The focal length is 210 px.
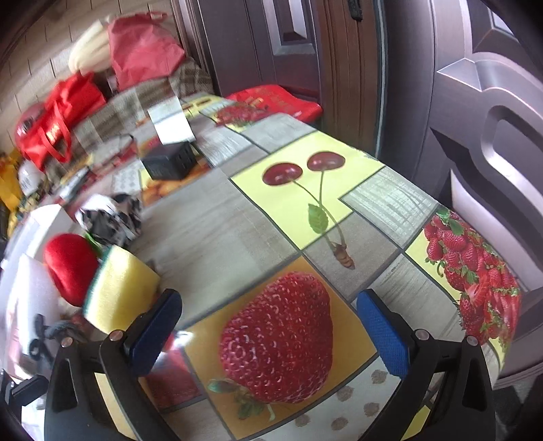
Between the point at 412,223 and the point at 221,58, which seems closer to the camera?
the point at 412,223

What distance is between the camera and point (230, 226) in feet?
0.56

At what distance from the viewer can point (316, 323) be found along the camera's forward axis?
0.11 meters

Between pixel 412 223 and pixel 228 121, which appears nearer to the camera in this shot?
pixel 412 223

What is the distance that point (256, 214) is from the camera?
0.17 metres

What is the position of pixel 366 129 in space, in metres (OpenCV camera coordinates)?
(0.163, -0.170, 0.295)

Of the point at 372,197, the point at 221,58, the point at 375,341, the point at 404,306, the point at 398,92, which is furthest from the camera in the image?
the point at 221,58

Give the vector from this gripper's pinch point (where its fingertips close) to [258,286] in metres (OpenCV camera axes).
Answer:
(-0.008, 0.000, 0.004)

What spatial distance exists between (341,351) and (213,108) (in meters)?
0.47

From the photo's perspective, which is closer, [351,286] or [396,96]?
[351,286]

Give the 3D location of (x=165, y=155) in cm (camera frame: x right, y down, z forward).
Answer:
(-12.0, -8.8, 21.2)

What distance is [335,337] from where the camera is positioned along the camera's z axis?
0.10 meters

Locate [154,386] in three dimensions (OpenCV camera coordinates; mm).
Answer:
(-75, 102, 92)

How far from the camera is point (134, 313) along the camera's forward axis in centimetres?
11.1

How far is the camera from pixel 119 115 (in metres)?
0.50

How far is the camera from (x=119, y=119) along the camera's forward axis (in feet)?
1.67

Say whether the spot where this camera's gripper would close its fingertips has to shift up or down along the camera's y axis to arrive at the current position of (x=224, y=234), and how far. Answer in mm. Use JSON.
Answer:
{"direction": "up", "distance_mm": 33}

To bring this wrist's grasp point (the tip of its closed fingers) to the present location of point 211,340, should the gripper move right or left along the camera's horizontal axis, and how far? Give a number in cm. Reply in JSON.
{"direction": "left", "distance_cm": 3.7}

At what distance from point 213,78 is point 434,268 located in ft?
2.68

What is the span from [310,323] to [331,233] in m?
0.07

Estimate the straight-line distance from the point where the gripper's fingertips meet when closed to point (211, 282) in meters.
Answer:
0.04

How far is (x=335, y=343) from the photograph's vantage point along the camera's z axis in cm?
10.2

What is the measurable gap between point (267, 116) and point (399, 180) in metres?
0.22

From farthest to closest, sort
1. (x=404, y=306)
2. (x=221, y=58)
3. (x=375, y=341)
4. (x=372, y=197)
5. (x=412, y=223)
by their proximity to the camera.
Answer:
(x=221, y=58)
(x=372, y=197)
(x=412, y=223)
(x=404, y=306)
(x=375, y=341)

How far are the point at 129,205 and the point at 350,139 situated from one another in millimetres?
363

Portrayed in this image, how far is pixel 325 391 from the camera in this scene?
0.09 metres

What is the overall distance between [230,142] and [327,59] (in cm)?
22.9
